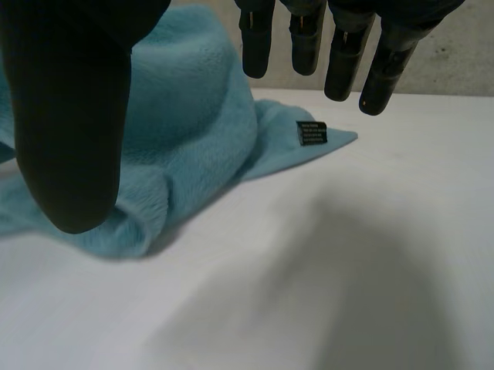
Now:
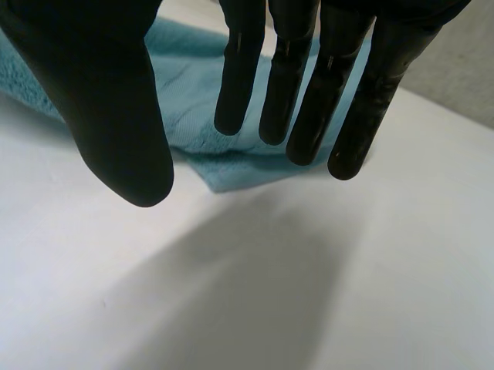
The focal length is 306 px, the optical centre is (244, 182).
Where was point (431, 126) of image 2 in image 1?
out of view
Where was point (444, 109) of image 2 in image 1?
out of view
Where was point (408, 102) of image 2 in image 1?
[468, 106]
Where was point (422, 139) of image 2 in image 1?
out of view
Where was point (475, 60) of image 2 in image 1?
out of view
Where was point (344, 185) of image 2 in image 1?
[472, 221]
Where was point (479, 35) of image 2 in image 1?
out of view
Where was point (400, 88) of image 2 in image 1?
[449, 96]
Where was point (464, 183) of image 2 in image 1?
out of view
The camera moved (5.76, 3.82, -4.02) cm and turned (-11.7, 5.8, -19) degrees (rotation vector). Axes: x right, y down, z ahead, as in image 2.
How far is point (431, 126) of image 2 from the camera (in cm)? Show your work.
Same point in image 1: out of view, so can't triangulate
Depth by eye ≈ 49.7 cm
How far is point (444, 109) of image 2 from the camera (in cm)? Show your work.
Same point in image 1: out of view, so can't triangulate
Depth by eye ≈ 55.2 cm
